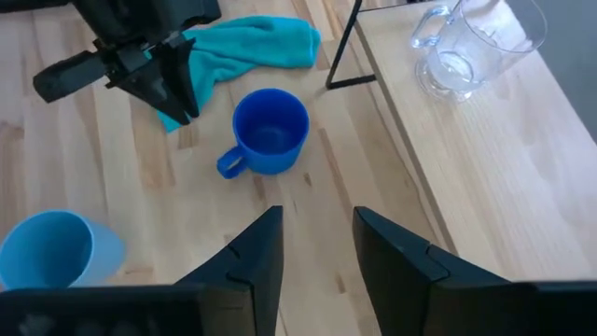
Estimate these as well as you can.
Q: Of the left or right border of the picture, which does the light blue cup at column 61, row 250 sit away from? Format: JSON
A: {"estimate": "right"}
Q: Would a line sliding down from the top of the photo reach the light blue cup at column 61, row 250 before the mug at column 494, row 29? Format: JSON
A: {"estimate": "no"}
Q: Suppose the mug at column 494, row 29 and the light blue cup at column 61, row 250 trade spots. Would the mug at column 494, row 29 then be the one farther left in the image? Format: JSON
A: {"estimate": "yes"}
